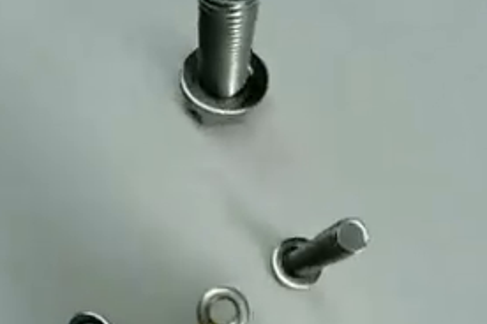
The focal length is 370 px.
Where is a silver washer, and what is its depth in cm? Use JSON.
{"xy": [216, 296], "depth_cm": 13.9}
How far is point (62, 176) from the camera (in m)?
0.154
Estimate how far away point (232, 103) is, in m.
0.145
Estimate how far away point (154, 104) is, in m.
0.164
